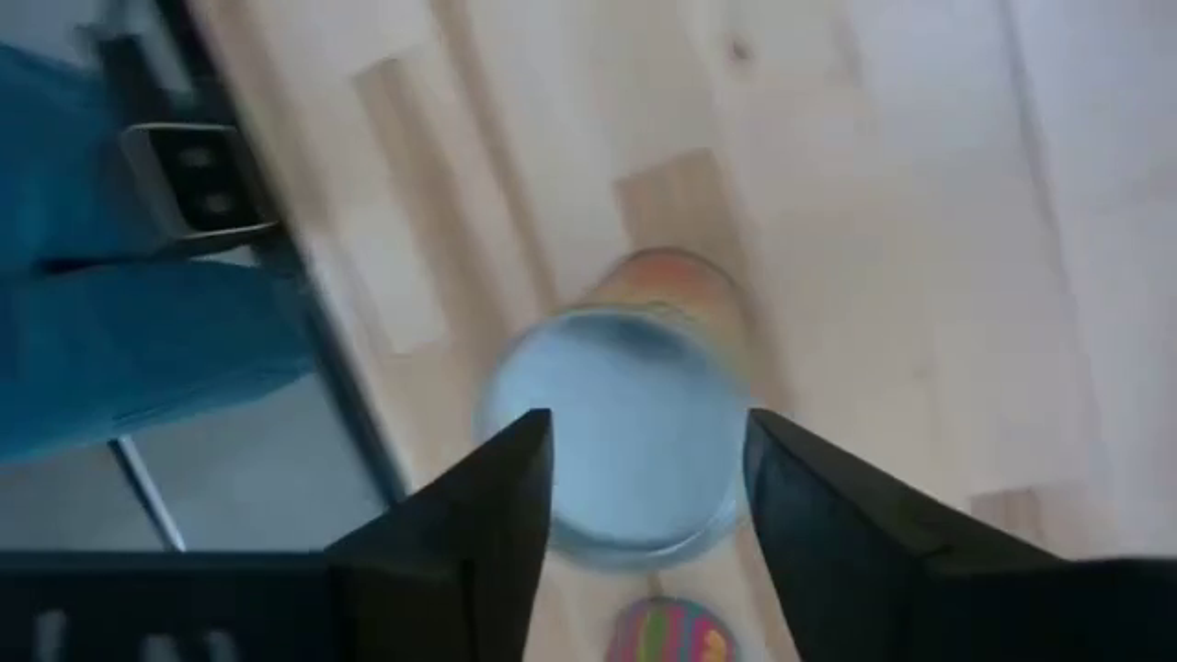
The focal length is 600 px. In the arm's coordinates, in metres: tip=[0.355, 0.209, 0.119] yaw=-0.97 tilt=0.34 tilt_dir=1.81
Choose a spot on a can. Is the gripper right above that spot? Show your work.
Can: pixel (622, 515)
Going straight down, the gripper lands at: (678, 399)
Error right in the image ~ -0.012 m
Error up in the image ~ -0.030 m
Image right, in the arm's axes = (cos(yaw), sin(yaw)) = (cos(-0.97), sin(-0.97)) = (0.565, -0.825)
Image up, in the arm's axes = (-sin(yaw), cos(yaw)) = (0.825, 0.565)
Move = error right * image right + error up * image up = -0.012 * (0.565, -0.825) + (-0.030) * (0.825, 0.565) = (-0.032, -0.007) m
Target = tip + move = (0.355, 0.209) + (-0.032, -0.007) = (0.323, 0.202) m
Distance to move = sqrt((-0.032)**2 + (-0.007)**2) = 0.033 m
Lined up (within 0.02 m)? 0.033 >= 0.02, so no
